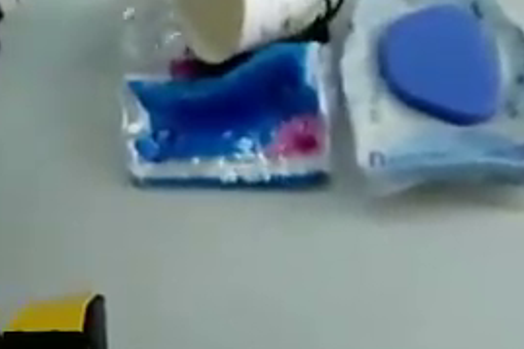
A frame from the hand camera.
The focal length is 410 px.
Left or right: which way does the wipes pack travel to reach the blue pouch in this shot? Format: JSON
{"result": "left"}

Tell me whether the wipes pack is left or right of the cup in the image. Format: JSON
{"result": "right"}

Is the width of the blue pouch larger than 20cm? Format: JSON
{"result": false}

Direction in the image for moving the cup to the blue pouch? Answer up or down. Format: JSON
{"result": "down"}

